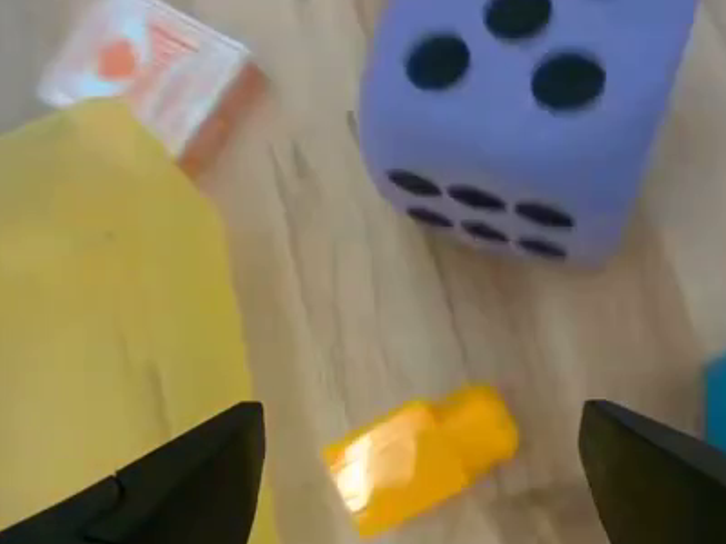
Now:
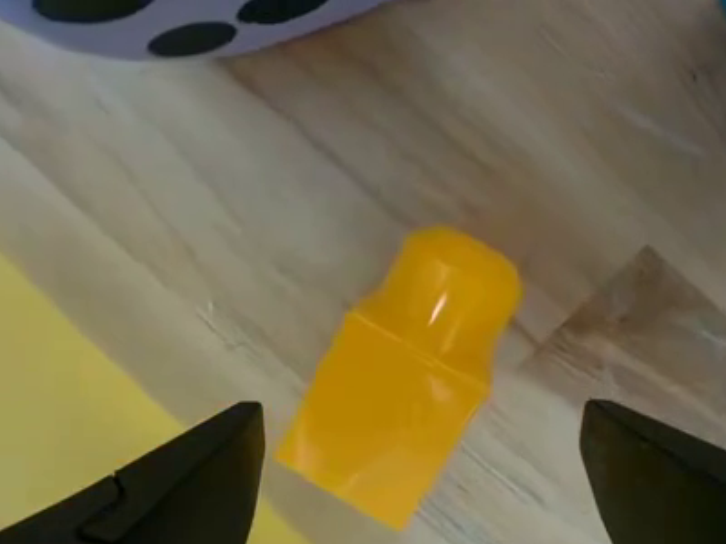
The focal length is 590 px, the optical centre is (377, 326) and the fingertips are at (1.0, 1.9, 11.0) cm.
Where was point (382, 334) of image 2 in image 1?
[427, 420]
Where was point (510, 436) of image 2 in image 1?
out of view
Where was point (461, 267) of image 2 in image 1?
[490, 410]
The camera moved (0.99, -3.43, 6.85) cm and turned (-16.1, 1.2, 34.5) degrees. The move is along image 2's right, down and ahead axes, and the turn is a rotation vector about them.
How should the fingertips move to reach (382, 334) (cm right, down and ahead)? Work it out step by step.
Same point in image 1: (427, 420)
Lens distortion: small
With the camera's turn undone = (427, 420) rotated by (16.1, -1.2, -34.5) degrees = (411, 222)
Disparity in y = 222 - 334 = -112 px
Pixels from centre = 222 - 326 = -104 px
Depth = (focal length * move down - pixels from centre * move ahead) / disparity = (590 * (-3.43) - (-104) * 6.85) / (-112) = (-2023.7 - (-712.4)) / (-112) = -1311.3 / (-112) = 11.7 cm
Right of the camera = (x - centre x) * depth / focal length = (382 - 377) * 11.7 / 590 = 0.1 cm
Down from the camera = (y - centre y) * depth / focal length = (334 - 326) * 11.7 / 590 = 0.2 cm
Offset = (right, down, depth) - fingertips = (0.1, 0.2, 11.7) - (1.0, 1.9, 11.0) = (-0.9, -1.7, 0.7) cm
Between the fingers? maybe
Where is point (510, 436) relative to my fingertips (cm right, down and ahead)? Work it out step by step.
Same point in image 1: out of view, so can't triangulate
Depth by eye: about 14.4 cm
Right of the camera = (x - centre x) * depth / focal length = (510 - 377) * 14.4 / 590 = 3.2 cm
Down from the camera = (y - centre y) * depth / focal length = (436 - 326) * 14.4 / 590 = 2.7 cm
Offset = (right, down, depth) - fingertips = (3.2, 2.7, 14.4) - (1.0, 1.9, 11.0) = (2.2, 0.8, 3.4) cm
Between the fingers? no
